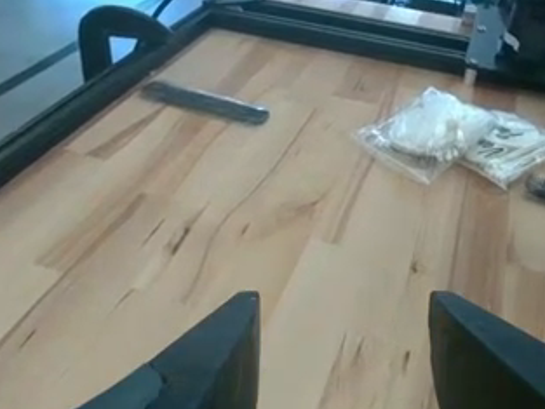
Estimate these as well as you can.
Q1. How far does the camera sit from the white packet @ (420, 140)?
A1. 465 mm.

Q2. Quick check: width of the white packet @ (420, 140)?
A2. 81 mm.

